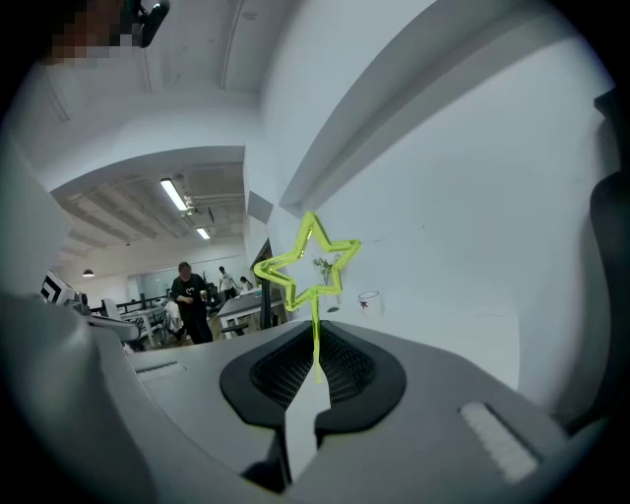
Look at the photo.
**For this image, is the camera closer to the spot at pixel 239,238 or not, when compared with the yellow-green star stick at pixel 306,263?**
No

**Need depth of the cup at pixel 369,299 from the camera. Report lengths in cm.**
Approximately 49.3 centimeters.

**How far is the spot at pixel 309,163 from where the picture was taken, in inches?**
25.4 inches.

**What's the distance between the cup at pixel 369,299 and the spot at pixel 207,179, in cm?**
Roughly 344.1 centimeters.

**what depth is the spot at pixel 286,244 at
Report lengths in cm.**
Looks like 97.3 centimeters.

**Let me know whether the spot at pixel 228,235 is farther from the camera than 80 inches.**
Yes

